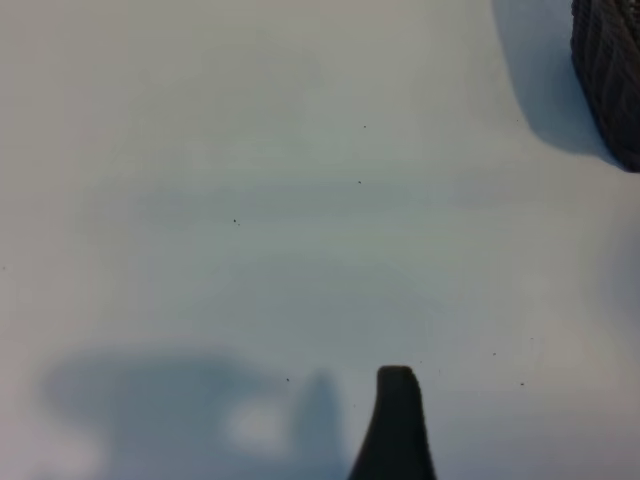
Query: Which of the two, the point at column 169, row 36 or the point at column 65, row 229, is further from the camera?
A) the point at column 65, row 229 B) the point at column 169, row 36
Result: B
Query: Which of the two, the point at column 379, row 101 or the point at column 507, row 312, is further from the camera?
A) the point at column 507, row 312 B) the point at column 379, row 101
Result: B
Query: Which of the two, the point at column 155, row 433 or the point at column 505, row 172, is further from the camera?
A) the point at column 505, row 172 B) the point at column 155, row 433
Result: A
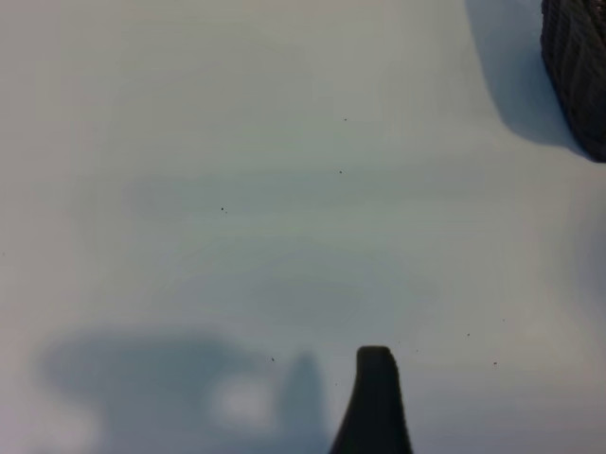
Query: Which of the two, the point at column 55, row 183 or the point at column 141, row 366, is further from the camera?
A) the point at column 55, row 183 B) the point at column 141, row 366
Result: A
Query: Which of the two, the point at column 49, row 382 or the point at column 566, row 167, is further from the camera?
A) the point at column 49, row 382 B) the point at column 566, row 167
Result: B
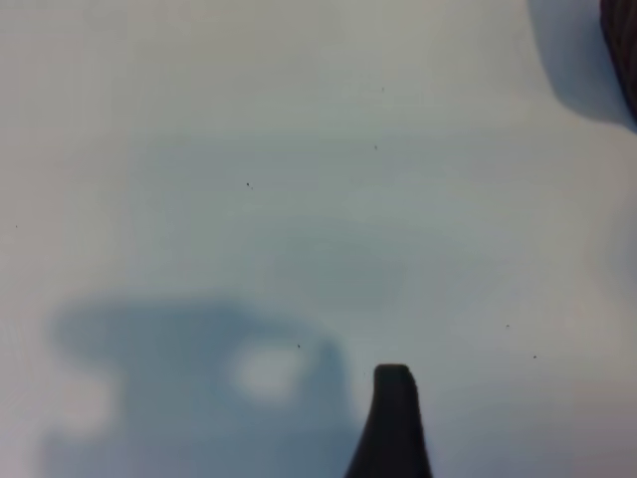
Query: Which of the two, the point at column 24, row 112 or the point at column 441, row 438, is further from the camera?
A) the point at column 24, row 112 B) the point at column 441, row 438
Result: A
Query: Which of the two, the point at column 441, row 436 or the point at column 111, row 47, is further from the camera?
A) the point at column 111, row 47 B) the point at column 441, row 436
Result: A
